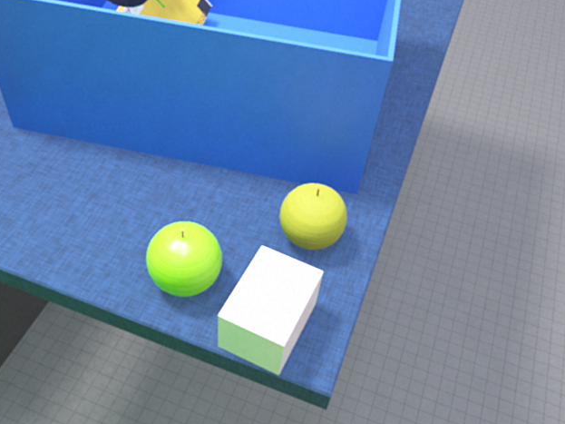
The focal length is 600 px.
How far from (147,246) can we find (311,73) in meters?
0.229

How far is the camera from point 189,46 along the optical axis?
22.06 inches

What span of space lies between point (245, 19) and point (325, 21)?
0.113 meters

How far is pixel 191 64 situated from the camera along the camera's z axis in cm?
57.5

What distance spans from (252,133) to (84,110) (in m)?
0.185

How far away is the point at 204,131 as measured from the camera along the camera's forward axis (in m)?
0.634

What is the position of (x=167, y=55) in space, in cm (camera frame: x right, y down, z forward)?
(-10.9, -14.8, 57.2)

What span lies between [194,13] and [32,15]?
10.67 inches

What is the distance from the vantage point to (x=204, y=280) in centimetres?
52.4

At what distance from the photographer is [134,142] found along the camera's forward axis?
0.666m

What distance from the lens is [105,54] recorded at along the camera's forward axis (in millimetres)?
585

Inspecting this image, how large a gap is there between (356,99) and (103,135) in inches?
11.27

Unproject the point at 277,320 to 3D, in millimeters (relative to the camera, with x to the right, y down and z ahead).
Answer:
(-4, 88, 486)

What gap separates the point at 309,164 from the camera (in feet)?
2.104

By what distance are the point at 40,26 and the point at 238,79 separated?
19.7cm

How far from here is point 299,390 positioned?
51.6cm

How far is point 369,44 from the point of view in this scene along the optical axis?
0.846 meters

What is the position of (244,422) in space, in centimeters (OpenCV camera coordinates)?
(-8.5, 47.2, 133.3)
